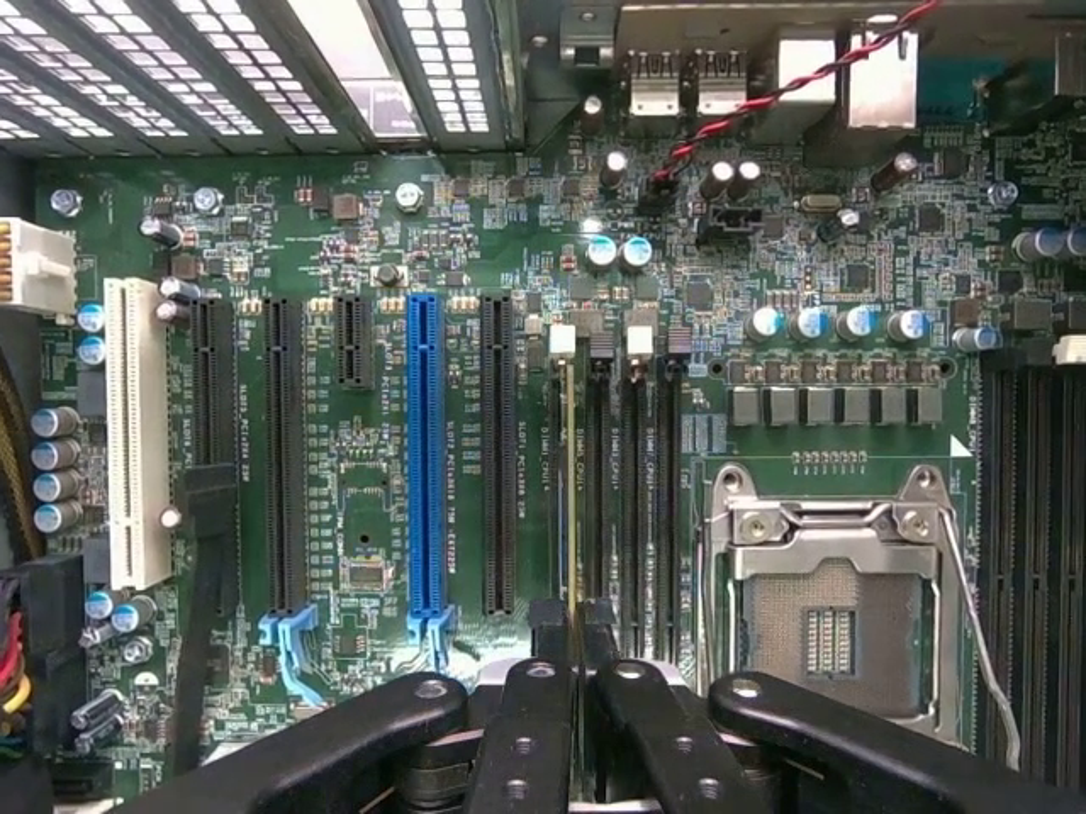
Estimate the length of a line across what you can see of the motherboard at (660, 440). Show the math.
Real size ≈ 26.5 cm
Edges: (79, 475), (981, 422)
Apparent size = √((981 − 79)² + (475 − 422)²) = 904 px
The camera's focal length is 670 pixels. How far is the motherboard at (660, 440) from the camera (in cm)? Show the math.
Distance from the camera = focal length × real size / apparent size = 670 × 26.5 / 904 = 19.6 cm
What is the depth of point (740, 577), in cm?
18.8
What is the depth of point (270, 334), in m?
0.19
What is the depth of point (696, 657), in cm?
19.4
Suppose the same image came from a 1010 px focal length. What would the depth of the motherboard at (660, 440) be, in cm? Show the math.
Distance from the camera = focal length × real size / apparent size = 1010 × 26.5 / 904 = 29.6 cm
